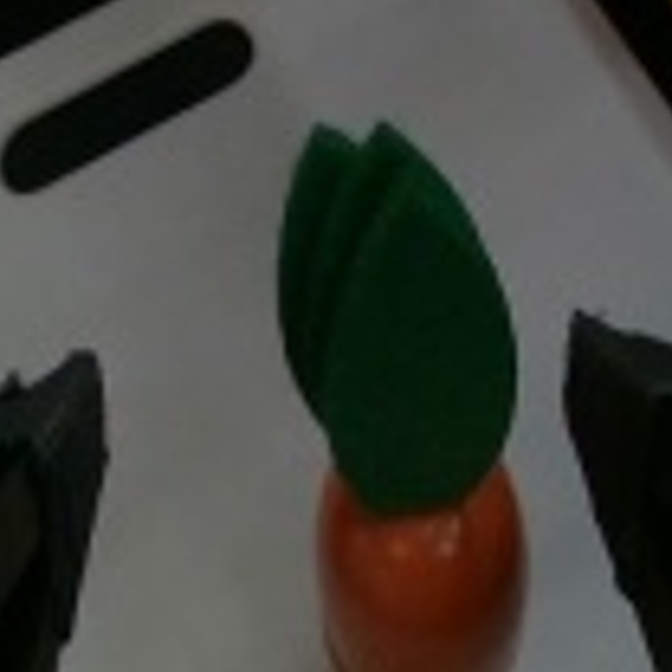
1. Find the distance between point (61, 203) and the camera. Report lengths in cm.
31 cm
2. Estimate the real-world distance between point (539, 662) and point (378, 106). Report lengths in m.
0.14 m
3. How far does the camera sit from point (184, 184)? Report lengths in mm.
307 mm
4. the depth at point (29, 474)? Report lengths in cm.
11 cm
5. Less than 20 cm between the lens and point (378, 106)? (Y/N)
N
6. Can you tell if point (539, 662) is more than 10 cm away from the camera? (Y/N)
Y
